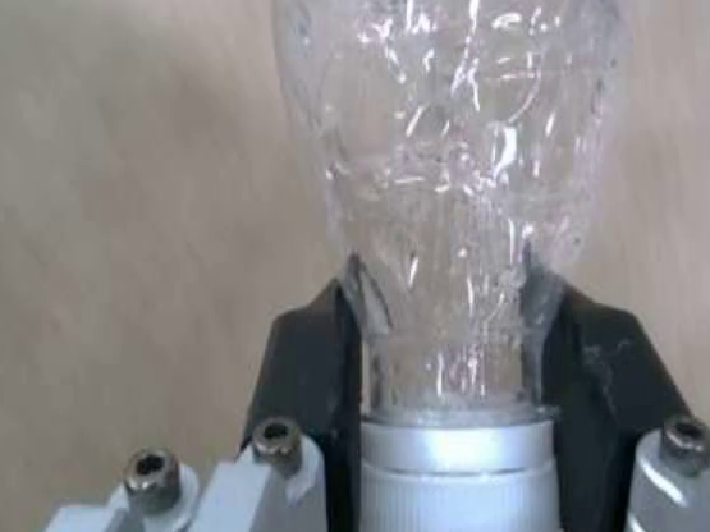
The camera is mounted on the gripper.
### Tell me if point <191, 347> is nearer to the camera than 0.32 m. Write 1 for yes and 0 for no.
0

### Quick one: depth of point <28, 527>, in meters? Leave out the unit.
0.444

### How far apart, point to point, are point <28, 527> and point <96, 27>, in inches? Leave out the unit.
20.3

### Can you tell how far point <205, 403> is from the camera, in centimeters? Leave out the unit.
48.7

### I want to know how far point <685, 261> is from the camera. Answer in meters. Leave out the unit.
0.540

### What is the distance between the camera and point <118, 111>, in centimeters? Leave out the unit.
70.2

